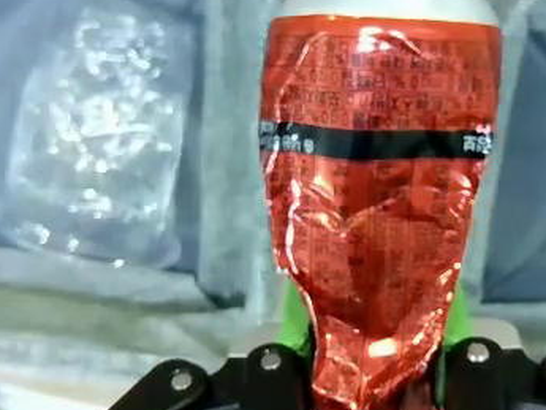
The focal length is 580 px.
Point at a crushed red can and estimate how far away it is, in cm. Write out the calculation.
Pixel: (375, 257)
Endpoints: (270, 236), (463, 250)
Apparent size = √((463 − 270)² + (250 − 236)²) = 194 px
True size ≈ 3.7 cm
Distance from the camera = focal length × true size ÷ apparent size = 580 × 3.7 ÷ 194 = 11.1 cm
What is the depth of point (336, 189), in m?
0.103
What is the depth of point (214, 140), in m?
0.285
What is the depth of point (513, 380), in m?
0.099
